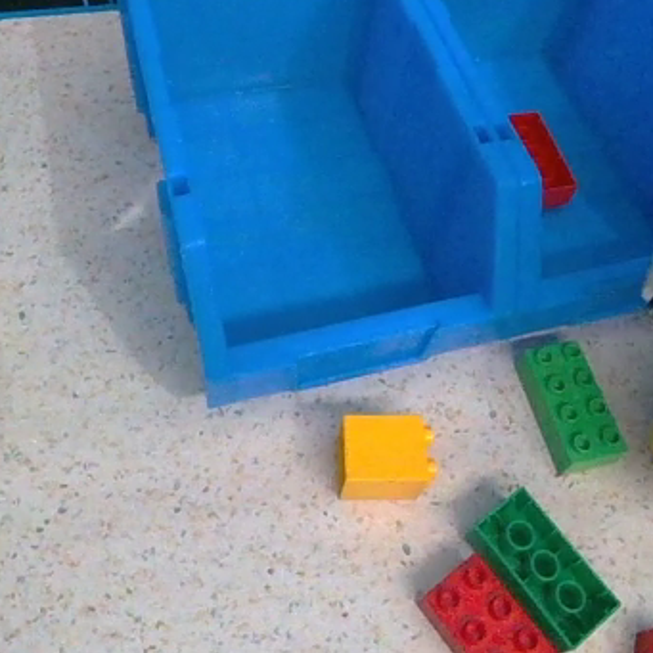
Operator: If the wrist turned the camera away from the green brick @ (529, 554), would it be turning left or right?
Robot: left
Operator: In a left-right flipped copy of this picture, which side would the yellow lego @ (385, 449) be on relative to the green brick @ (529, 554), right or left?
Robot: right
